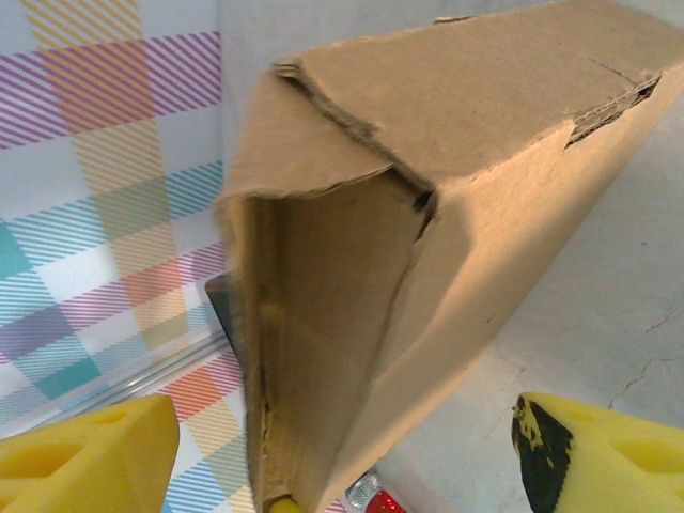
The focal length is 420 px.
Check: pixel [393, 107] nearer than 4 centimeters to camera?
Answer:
no
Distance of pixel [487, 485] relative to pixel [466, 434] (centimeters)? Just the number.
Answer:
5.4
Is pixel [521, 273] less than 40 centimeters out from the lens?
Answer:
yes
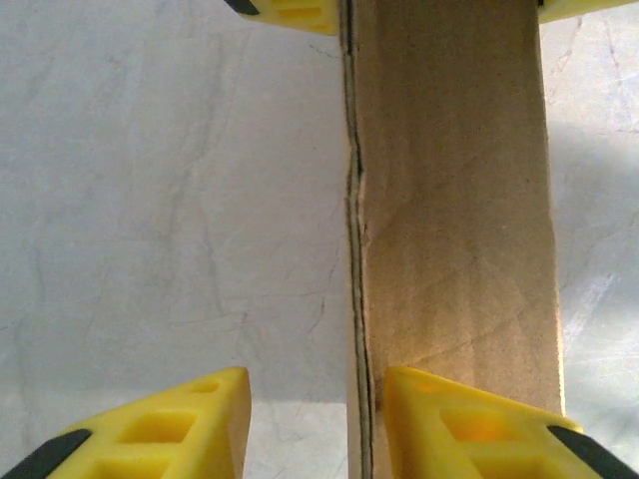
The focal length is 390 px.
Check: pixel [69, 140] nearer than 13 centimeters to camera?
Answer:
no
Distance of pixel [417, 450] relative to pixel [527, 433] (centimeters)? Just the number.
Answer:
1.8
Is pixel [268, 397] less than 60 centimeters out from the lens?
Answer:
yes
